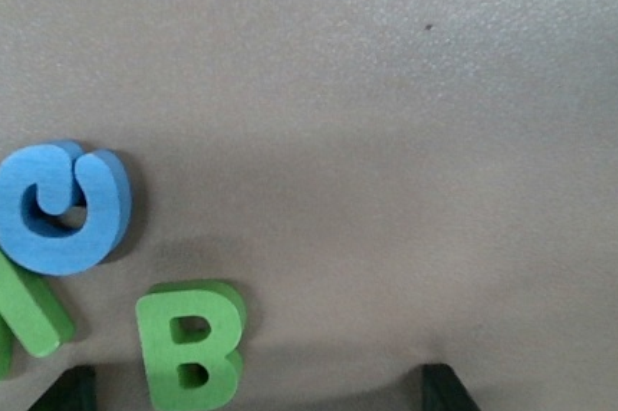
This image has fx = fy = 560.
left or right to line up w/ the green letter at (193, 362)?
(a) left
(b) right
a
